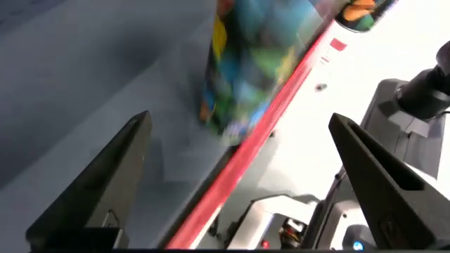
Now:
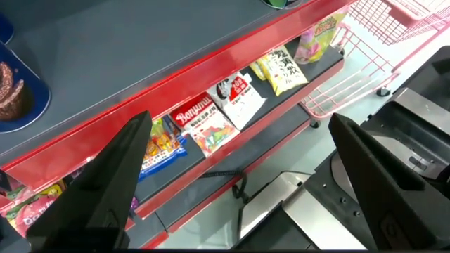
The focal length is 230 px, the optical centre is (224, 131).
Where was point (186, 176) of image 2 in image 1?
out of view
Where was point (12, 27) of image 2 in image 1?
out of view
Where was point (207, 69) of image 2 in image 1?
out of view
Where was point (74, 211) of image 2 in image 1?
on the gripper
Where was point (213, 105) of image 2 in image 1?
hidden
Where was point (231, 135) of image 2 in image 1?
hidden
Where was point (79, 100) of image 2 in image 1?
out of view
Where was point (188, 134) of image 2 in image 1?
hidden
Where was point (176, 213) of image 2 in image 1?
out of view
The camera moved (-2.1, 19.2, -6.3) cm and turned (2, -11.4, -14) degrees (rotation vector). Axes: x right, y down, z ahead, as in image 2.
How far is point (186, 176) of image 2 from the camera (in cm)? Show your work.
In image 1: out of view, so can't triangulate
Depth by eye ~ 62.5 cm
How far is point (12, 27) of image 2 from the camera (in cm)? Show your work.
In image 1: out of view, so can't triangulate
Depth by eye ~ 26.0 cm
